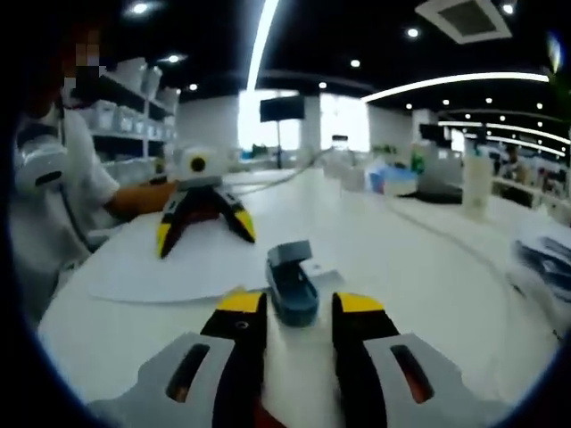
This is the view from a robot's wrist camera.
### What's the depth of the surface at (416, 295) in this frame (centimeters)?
approximately 12.0 cm

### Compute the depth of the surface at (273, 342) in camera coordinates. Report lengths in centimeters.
approximately 9.4 cm

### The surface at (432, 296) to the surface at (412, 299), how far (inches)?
approximately 0.8 in

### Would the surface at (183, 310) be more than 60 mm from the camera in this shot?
yes

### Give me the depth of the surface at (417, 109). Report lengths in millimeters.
approximately 4268 mm

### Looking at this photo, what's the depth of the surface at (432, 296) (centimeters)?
approximately 11.4 cm

